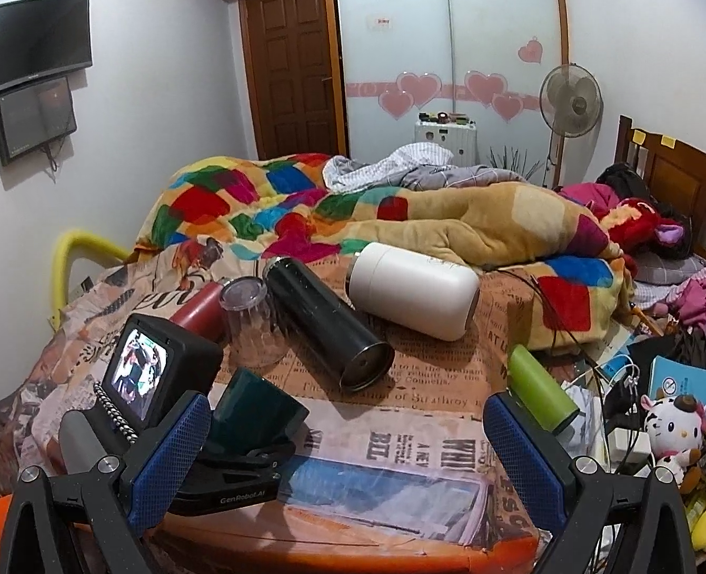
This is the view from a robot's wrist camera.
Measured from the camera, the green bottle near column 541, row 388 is 415 millimetres away.
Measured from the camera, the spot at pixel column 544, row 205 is 599 millimetres away.
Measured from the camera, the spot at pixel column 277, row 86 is 2404 millimetres away.
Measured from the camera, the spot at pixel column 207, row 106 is 2026 millimetres away.
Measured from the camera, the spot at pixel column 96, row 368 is 355 millimetres away.
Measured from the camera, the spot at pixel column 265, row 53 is 2225 millimetres away.
